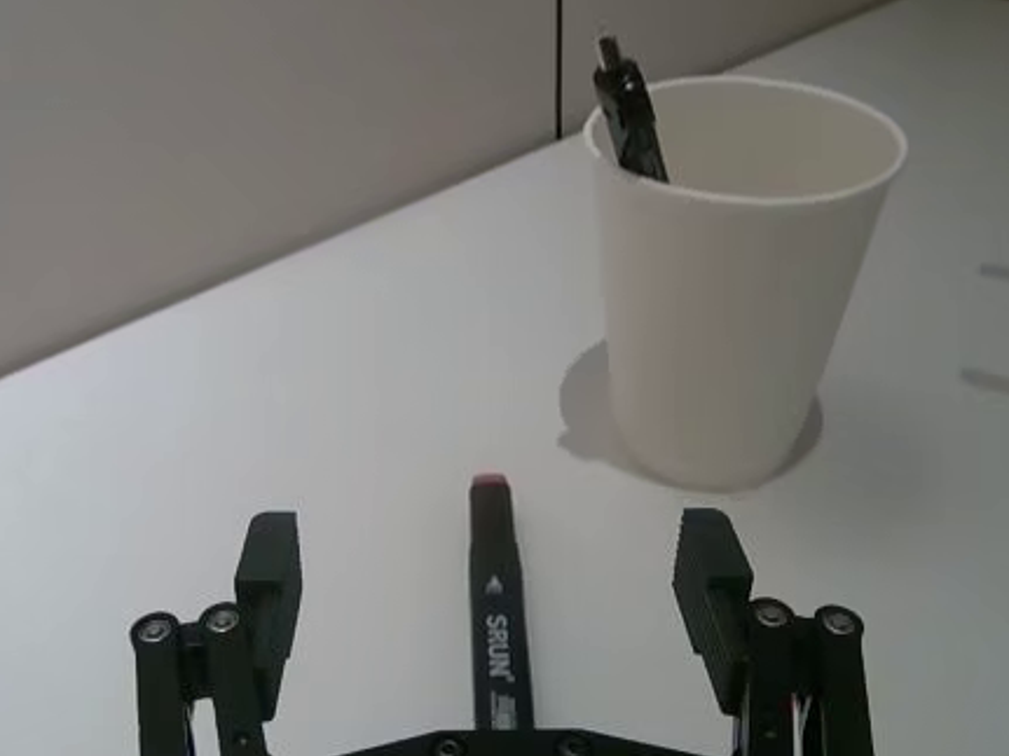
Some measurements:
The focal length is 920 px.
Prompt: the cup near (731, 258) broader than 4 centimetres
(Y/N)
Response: Y

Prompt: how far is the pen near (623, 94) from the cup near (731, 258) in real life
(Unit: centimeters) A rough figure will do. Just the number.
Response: 5

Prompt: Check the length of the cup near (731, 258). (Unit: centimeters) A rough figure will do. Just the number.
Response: 13

